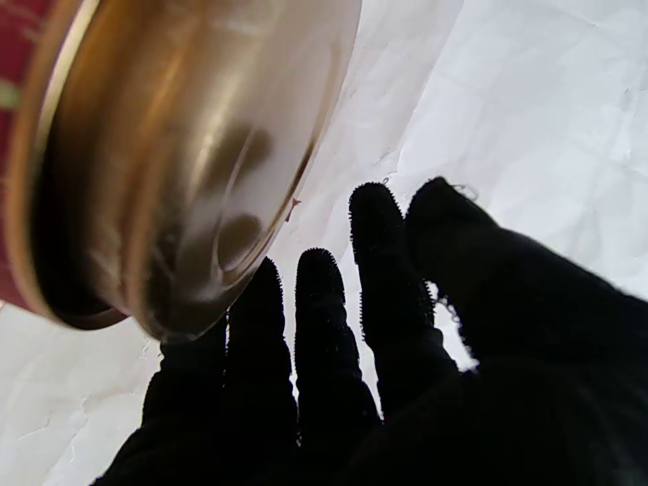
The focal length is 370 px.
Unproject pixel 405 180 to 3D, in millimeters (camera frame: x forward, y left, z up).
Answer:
(326, -71, 55)

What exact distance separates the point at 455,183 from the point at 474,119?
69 millimetres

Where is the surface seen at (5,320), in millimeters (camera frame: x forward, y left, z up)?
(279, 249, -60)

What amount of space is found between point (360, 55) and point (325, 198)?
0.493ft

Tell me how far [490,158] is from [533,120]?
60 mm

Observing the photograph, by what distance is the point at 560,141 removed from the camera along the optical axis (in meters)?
0.342

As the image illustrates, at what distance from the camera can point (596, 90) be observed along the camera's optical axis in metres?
0.356

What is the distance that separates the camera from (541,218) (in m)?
0.323

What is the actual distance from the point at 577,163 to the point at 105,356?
1.422 feet

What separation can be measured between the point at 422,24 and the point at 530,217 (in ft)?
0.706

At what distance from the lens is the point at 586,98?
35.4cm

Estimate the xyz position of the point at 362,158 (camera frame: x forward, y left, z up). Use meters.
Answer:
(0.330, -0.034, 0.075)

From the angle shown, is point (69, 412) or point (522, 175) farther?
point (522, 175)

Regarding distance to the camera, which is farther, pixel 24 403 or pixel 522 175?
pixel 522 175

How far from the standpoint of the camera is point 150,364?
0.281m

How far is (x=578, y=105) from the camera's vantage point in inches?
13.85

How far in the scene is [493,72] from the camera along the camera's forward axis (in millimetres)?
356

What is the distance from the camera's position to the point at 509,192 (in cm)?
32.8

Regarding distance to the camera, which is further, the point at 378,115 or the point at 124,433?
the point at 378,115

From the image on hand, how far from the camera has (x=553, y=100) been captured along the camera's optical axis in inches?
13.84

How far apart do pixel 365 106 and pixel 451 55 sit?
10.3cm
